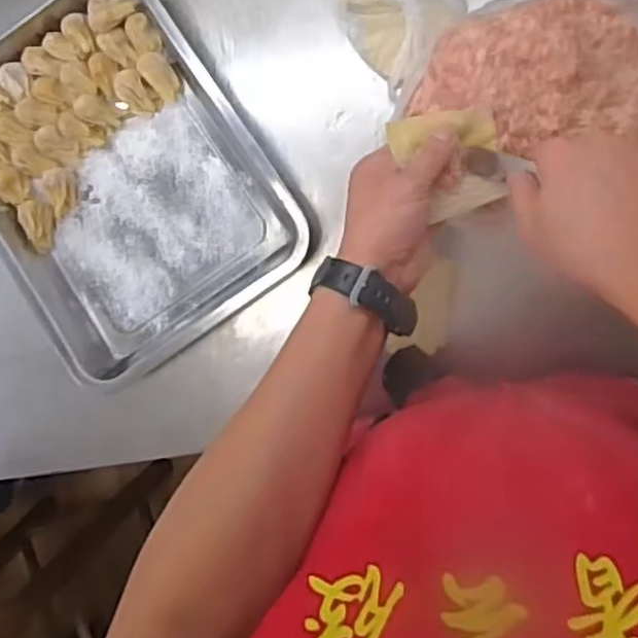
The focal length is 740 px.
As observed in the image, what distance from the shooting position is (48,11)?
67.8 cm

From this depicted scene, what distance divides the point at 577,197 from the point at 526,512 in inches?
6.64

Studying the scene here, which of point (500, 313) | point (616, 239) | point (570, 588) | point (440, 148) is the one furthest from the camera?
point (500, 313)

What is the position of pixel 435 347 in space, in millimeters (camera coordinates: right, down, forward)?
(106, 20, 689)

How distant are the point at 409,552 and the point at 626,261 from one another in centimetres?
18.5

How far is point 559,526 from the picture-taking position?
367 mm

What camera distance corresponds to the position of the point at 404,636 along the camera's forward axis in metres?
0.335

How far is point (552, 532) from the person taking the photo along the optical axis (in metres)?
0.365

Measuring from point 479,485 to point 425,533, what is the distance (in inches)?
1.57

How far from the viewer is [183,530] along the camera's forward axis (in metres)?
0.436

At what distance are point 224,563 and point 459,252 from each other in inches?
13.94

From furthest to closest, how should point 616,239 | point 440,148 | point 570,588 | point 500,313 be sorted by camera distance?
point 500,313 → point 440,148 → point 616,239 → point 570,588

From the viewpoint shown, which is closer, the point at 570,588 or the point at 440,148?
the point at 570,588

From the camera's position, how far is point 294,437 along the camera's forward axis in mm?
467

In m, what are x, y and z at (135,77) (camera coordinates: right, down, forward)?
(-0.173, -0.229, 0.674)

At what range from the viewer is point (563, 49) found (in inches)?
21.09

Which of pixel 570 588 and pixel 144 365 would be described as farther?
pixel 144 365

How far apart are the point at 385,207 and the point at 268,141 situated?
0.238m

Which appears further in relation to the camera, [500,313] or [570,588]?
[500,313]

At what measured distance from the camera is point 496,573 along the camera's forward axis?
354 mm

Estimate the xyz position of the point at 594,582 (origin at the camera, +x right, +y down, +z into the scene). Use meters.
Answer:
(0.116, 0.106, 0.337)

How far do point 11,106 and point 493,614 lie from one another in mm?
603

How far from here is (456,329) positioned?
68.9cm
